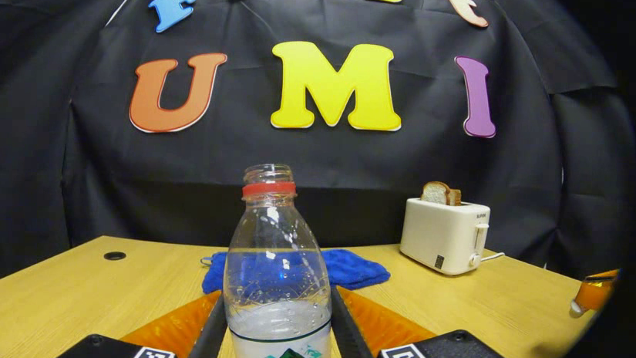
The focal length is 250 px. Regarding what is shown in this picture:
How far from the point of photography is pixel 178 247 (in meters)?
0.49

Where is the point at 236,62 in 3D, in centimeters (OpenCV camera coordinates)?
(-20.6, -35.9, 56.3)

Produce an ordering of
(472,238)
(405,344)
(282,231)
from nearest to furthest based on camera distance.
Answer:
(405,344) → (282,231) → (472,238)

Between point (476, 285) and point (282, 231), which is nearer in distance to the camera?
point (282, 231)

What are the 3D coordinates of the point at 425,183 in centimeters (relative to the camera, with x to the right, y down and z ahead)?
(29.1, 1.0, 61.2)

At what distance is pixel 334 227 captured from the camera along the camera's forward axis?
58.9 cm

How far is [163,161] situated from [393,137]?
1.915 feet

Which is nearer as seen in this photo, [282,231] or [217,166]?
[282,231]

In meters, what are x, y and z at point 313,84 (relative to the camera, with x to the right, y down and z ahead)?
(-0.005, -0.271, 0.578)

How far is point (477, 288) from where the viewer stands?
0.33 m

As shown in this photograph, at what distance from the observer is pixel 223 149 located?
1.775ft

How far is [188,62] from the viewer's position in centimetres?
54.9

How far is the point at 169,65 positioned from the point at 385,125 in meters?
0.63

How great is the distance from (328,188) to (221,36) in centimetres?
58.6

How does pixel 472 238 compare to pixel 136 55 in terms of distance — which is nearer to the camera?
pixel 472 238

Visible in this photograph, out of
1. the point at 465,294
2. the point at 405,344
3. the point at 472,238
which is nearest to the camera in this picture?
the point at 405,344

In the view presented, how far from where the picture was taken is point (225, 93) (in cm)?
55.2

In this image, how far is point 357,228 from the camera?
0.60m

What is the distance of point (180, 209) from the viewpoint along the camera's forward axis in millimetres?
525

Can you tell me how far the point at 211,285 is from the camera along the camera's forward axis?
29.3 centimetres

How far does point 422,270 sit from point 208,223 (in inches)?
19.82

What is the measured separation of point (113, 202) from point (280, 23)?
2.488 ft

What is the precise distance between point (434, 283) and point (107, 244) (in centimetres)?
73.2
